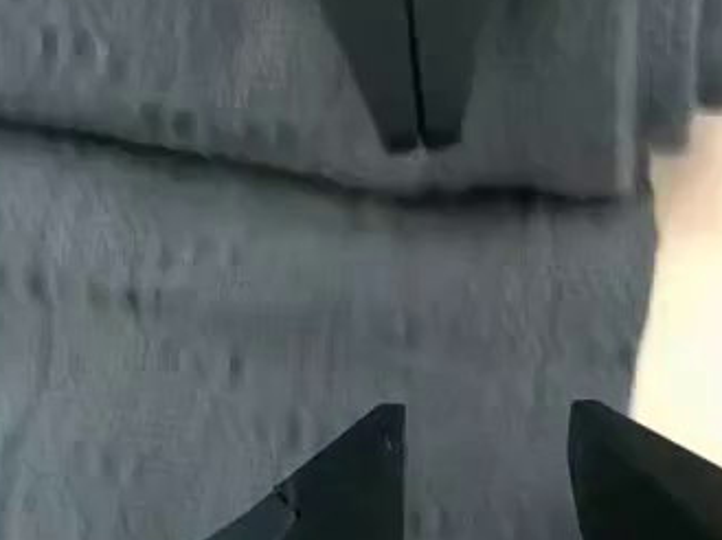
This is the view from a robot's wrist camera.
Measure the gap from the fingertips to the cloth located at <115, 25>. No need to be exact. 10 cm
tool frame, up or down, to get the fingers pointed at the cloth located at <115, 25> up
